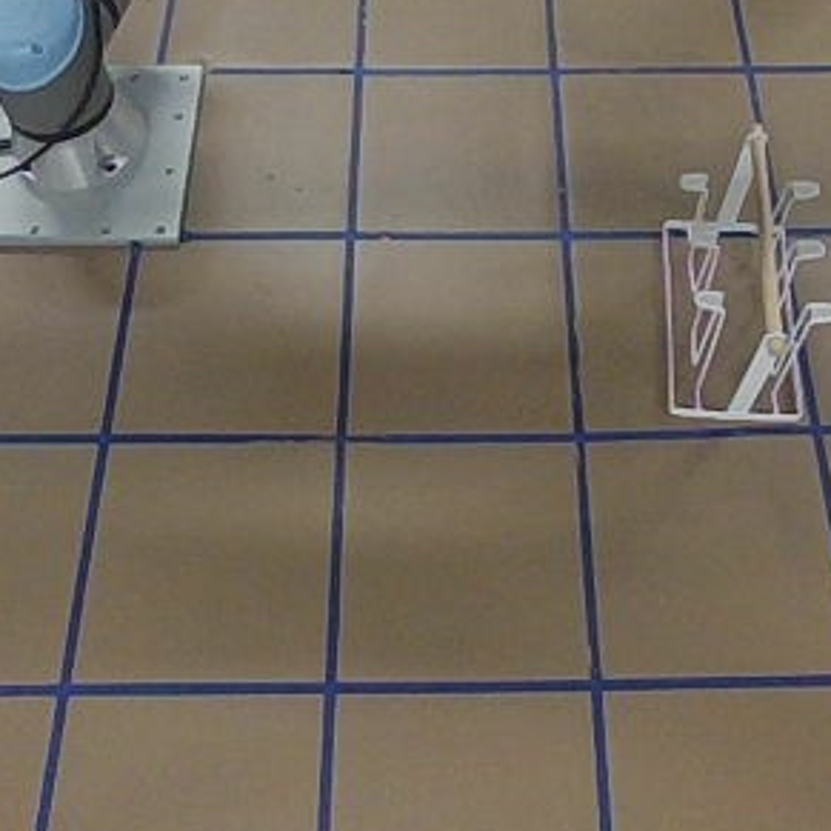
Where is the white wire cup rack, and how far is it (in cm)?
(735, 326), 111.8 cm
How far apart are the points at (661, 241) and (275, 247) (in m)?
0.430
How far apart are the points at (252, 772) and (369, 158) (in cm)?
65.7
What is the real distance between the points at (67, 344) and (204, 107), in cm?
33.3
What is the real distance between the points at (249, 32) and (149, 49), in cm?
12.5
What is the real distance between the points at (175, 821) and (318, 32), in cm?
89.3
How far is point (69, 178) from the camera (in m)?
1.173
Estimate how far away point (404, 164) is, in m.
1.230
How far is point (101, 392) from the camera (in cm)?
108.8
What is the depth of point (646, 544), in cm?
100.6
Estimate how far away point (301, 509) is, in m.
1.026
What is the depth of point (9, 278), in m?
1.155
